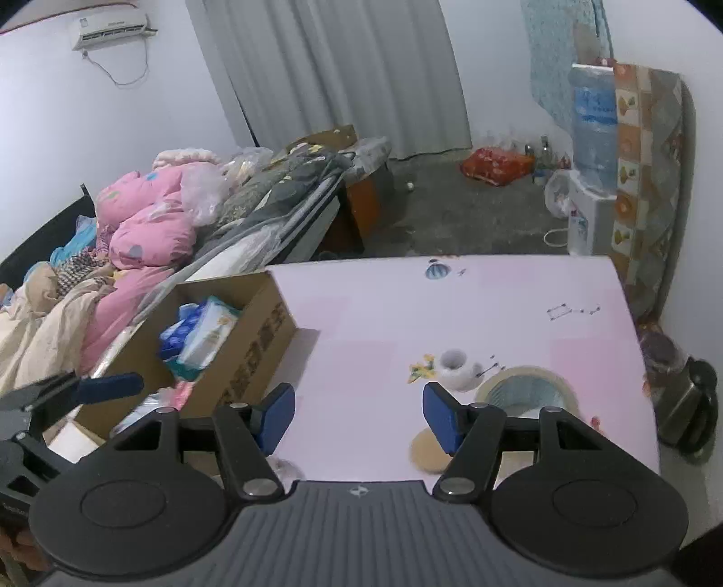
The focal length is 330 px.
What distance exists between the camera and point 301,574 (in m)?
0.037

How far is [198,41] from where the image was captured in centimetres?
199.9

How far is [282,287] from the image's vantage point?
24.73 inches

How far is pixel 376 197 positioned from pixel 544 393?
5.478ft

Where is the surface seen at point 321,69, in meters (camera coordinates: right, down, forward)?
(-0.326, -2.058, 2.355)

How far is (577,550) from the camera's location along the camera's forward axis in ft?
0.115

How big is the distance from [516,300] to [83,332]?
737 mm

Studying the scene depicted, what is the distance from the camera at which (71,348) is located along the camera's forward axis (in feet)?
1.467

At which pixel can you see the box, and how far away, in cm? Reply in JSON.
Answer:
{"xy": [253, 343], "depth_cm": 40.5}

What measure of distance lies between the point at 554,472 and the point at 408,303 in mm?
435

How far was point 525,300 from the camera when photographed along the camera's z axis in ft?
1.380

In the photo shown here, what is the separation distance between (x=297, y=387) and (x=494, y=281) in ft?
1.030

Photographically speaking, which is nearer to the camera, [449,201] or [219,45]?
[449,201]

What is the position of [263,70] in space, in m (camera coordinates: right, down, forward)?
(-0.873, -2.179, 2.418)

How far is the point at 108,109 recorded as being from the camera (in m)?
1.794

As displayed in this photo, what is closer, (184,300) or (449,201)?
(184,300)

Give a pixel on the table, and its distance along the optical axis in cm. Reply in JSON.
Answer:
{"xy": [452, 316], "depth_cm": 44.0}

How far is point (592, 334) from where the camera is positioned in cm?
34.3

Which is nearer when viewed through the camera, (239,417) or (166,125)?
(239,417)
